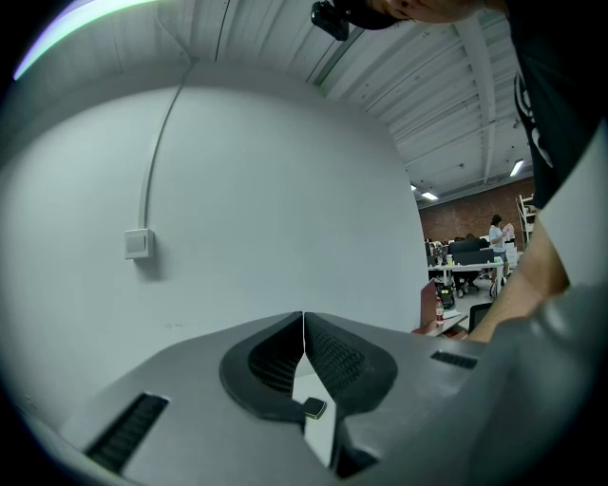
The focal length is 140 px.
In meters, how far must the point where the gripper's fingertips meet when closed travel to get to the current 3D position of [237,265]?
0.43

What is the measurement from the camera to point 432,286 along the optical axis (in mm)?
1338

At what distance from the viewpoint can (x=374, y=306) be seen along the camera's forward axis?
76.0 cm

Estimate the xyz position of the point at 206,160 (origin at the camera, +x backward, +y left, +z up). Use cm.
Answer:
(-45.1, 37.5, 32.0)

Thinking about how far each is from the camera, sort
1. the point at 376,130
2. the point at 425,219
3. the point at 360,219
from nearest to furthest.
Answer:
1. the point at 360,219
2. the point at 376,130
3. the point at 425,219

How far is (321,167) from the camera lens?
2.327 ft

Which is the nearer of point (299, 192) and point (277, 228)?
point (277, 228)

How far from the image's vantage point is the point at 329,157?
75.3 centimetres

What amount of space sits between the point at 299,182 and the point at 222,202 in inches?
13.55

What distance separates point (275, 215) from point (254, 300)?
12.85 inches

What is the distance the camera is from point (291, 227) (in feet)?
1.90

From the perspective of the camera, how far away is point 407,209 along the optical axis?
3.818 feet

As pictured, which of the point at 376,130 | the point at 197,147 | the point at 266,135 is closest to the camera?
the point at 197,147

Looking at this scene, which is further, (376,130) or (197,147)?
(376,130)

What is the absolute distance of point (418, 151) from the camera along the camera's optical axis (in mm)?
1922

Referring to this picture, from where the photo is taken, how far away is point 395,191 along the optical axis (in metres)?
1.09

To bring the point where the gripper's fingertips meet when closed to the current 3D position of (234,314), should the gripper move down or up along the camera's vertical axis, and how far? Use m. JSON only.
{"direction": "down", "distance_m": 0.191}

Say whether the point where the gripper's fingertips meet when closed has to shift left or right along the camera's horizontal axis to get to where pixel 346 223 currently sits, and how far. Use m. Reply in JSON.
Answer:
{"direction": "right", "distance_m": 0.215}

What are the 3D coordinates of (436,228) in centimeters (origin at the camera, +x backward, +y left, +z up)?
(-483.2, -565.5, 64.7)

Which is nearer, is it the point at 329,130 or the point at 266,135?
the point at 266,135

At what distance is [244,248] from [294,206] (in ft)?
0.89

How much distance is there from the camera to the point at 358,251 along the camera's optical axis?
749mm

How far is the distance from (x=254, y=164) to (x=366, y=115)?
1.50 metres

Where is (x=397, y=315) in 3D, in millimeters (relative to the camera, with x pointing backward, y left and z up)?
(-881, -688, -530)

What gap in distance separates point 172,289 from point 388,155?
182.0 centimetres

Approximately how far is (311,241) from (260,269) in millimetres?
240

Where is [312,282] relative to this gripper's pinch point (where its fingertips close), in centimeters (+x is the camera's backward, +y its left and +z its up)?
(-47.9, -2.8, -11.0)
